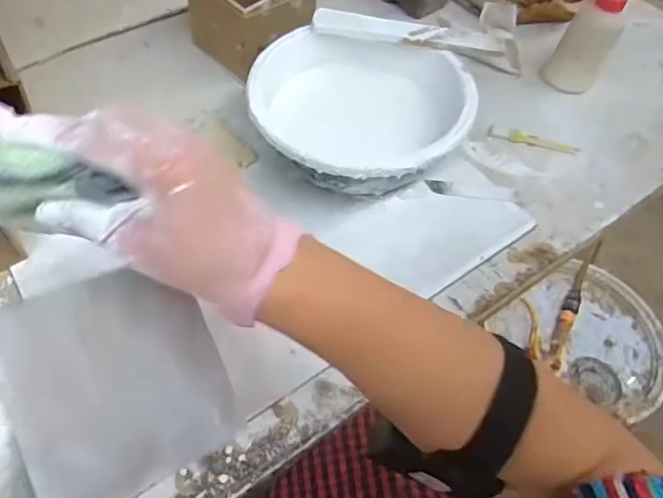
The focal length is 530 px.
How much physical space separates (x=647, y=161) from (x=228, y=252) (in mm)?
548

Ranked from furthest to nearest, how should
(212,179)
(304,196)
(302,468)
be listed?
(302,468)
(304,196)
(212,179)

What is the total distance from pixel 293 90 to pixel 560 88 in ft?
1.121

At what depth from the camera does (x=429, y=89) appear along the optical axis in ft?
1.869

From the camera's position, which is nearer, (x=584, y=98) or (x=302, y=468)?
(x=302, y=468)

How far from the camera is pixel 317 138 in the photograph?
0.562m

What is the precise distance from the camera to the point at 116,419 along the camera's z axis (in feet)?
0.861

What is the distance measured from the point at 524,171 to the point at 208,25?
403 mm

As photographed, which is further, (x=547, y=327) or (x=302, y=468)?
(x=547, y=327)

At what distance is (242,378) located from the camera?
426 millimetres

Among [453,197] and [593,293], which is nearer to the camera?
[453,197]

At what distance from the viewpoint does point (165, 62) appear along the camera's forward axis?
0.649 meters

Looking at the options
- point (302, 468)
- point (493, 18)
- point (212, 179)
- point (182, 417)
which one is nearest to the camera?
point (212, 179)

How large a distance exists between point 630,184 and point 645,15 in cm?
38.2

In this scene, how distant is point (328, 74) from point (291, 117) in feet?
0.214

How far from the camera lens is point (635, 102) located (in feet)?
2.259

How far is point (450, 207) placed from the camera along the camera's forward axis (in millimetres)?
546

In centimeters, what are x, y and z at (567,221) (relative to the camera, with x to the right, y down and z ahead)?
(23.4, -3.0, 55.8)

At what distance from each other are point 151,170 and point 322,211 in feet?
1.011

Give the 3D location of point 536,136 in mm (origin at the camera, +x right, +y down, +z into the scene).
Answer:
(239, -134, 646)

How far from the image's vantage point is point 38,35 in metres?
0.647

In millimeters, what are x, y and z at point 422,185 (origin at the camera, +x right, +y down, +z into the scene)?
(92, -67, 559)

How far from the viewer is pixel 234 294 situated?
252 mm
